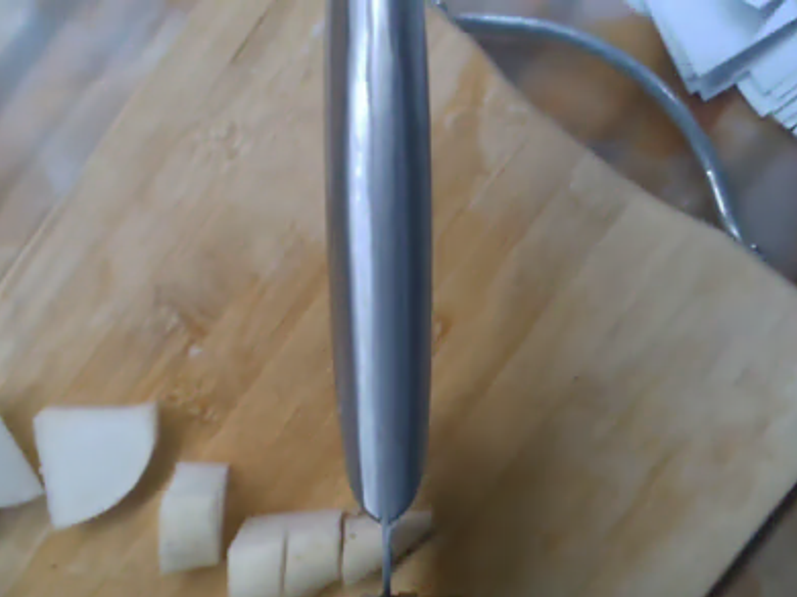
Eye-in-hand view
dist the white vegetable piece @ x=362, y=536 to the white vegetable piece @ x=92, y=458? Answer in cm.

The distance is about 8.4 centimeters.

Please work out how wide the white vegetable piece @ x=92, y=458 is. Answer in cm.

About 3.2 centimeters.

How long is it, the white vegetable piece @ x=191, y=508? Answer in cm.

I'd put the white vegetable piece @ x=191, y=508 at 3.1 centimeters.

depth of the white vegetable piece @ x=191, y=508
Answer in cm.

The white vegetable piece @ x=191, y=508 sits about 26.2 centimeters away.

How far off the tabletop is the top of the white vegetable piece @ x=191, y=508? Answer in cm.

Its top is 4.5 centimeters up.

